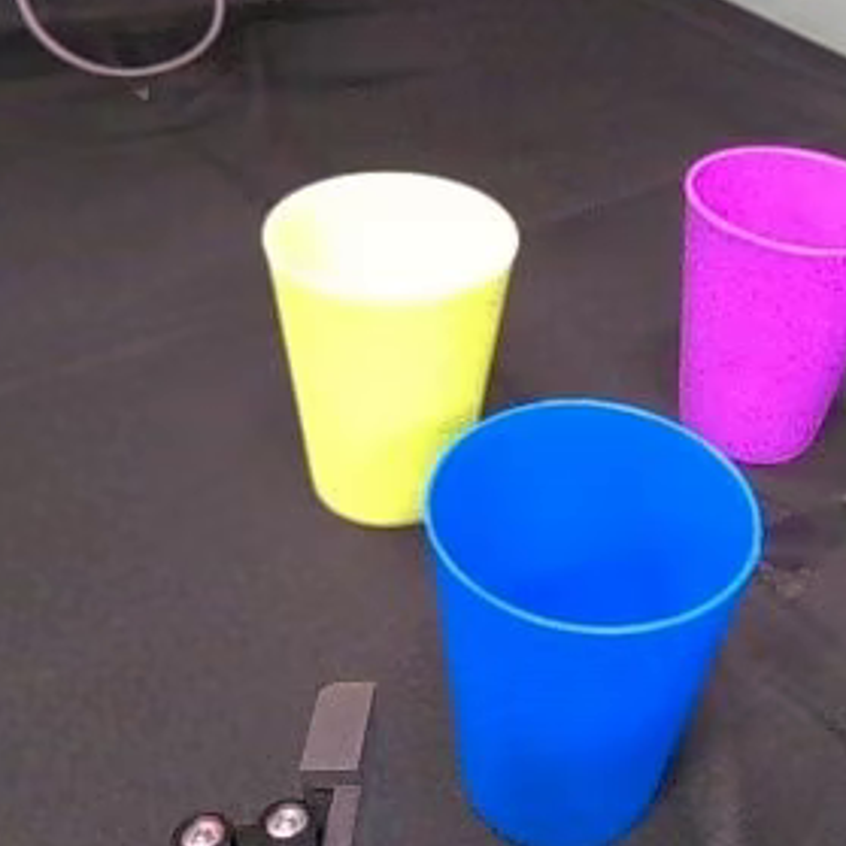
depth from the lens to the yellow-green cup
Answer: 11.1 in.
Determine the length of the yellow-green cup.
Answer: 3.7 in.
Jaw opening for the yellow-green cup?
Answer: 2.1 in.
